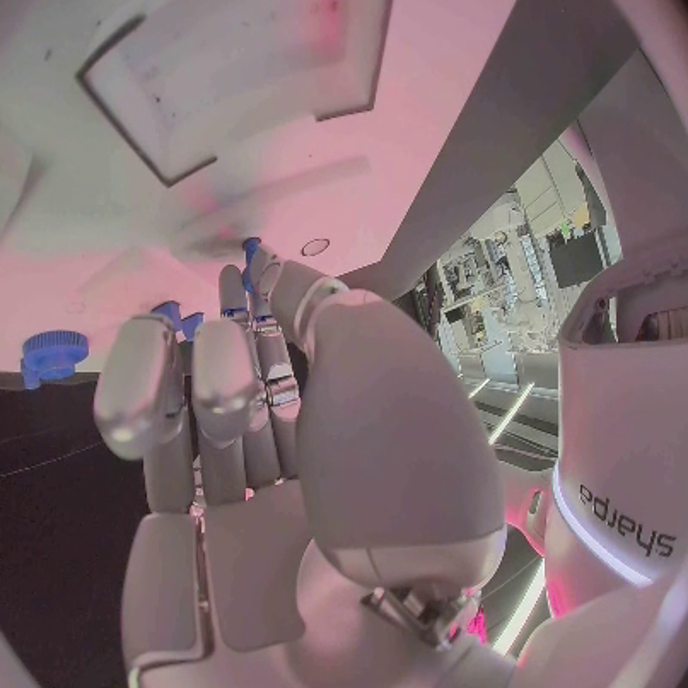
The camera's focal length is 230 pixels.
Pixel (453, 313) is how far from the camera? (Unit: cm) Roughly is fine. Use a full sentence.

The camera is separated from pixel (453, 313) by 302 centimetres.

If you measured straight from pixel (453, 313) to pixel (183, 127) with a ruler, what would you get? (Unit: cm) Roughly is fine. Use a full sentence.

Taking depth into account, pixel (453, 313) and pixel (183, 127) are 338 centimetres apart.

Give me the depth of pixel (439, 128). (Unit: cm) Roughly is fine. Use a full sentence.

Seen from the camera, pixel (439, 128) lies at a depth of 10 centimetres.

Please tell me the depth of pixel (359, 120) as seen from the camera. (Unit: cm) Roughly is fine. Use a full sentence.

The distance between the lens and pixel (359, 120) is 8 centimetres.

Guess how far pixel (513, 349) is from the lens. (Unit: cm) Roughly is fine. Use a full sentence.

Measured from the camera, pixel (513, 349) is 319 centimetres away.

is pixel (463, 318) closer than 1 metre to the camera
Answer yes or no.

No

